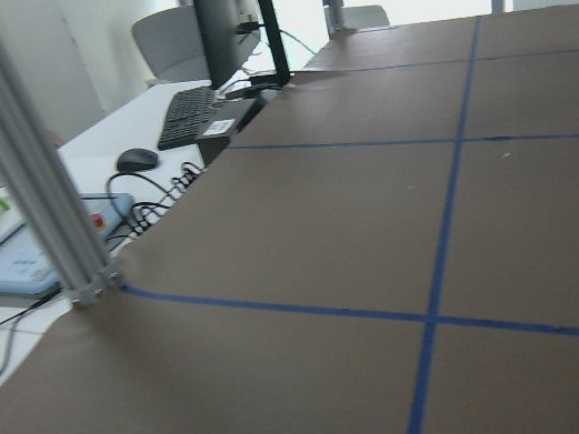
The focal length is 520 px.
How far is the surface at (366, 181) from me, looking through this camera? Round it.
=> Approximately 0.71 meters.
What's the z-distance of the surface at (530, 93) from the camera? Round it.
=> Approximately 0.82 meters.
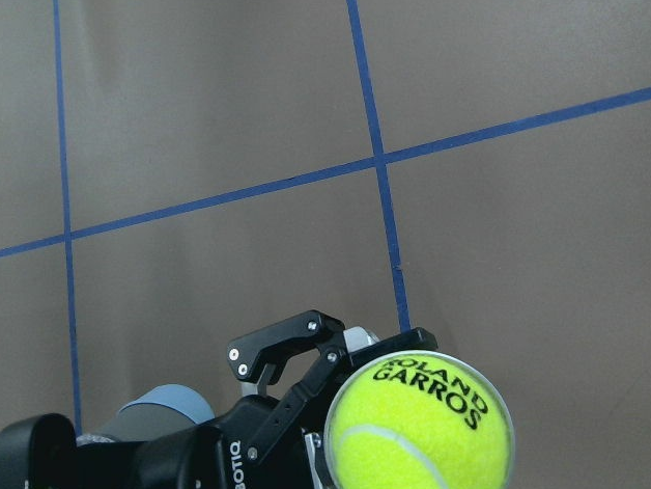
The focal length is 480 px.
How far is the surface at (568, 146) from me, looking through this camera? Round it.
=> Approximately 0.40 meters.
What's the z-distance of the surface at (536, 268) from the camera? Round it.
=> Approximately 0.40 meters.
